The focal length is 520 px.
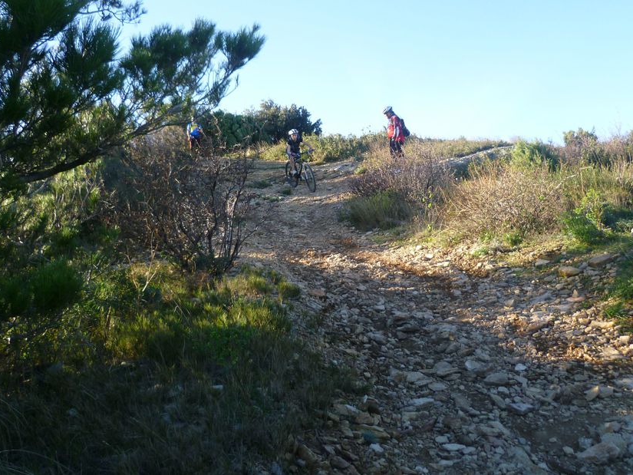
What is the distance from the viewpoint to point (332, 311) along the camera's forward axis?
5.28m

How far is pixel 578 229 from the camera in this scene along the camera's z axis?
5.79 meters

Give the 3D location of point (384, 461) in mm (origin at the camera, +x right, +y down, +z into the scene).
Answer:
(396, 1299, 3005)

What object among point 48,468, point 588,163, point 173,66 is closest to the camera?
point 48,468

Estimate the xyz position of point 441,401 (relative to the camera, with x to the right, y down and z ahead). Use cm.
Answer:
(90, 118, 372)

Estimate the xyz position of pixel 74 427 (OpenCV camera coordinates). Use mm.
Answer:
(-1310, 1027, 2839)

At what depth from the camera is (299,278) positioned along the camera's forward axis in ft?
20.8

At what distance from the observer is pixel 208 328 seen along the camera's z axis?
3.95 metres

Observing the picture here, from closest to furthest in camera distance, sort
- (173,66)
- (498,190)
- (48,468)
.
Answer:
(48,468) → (173,66) → (498,190)

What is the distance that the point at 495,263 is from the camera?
630cm

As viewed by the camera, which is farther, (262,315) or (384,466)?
(262,315)

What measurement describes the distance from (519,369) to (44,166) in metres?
3.70

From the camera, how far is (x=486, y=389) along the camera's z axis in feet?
12.7

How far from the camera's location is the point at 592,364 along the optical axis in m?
3.98

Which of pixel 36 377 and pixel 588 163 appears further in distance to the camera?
pixel 588 163

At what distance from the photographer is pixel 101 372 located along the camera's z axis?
3425mm

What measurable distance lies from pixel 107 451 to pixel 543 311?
13.0 feet

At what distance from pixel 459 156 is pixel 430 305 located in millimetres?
9748

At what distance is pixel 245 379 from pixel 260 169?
551 inches

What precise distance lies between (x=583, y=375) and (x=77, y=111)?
3.92 m

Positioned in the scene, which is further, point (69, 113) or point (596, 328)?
point (596, 328)

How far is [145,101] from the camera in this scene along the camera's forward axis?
3670 mm

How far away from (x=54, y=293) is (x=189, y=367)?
111cm
